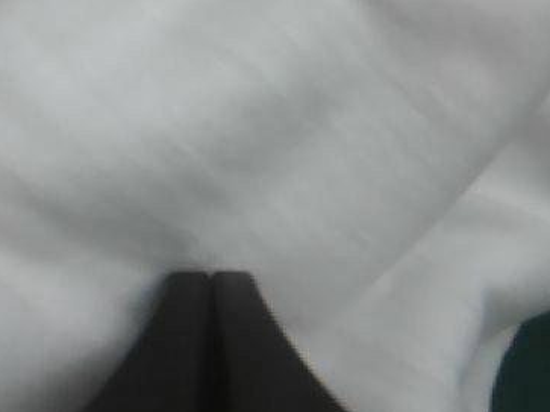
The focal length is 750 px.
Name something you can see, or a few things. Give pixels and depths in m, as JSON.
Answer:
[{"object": "point", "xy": [211, 285], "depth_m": 0.112}, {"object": "T-shirt", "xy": [185, 61], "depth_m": 0.116}]

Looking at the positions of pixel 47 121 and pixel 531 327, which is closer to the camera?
pixel 47 121

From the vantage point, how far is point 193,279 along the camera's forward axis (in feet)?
0.371

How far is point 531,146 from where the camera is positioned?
0.157 metres

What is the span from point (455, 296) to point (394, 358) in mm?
17

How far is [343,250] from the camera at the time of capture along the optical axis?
13.3 cm

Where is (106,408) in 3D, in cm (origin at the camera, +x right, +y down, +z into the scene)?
(-1.8, 2.1, 8.0)

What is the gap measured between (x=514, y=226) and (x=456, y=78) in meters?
0.033

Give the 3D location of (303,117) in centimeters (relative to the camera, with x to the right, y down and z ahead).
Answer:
(0.5, -1.5, 12.6)

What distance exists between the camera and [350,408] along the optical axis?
0.449 ft

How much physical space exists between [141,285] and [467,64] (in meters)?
0.074

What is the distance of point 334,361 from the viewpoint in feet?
0.449

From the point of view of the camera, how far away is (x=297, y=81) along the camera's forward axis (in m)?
0.125

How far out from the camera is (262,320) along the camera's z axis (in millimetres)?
101

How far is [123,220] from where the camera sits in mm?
113

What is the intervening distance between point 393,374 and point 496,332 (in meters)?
0.028

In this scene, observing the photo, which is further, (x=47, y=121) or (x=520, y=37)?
(x=520, y=37)
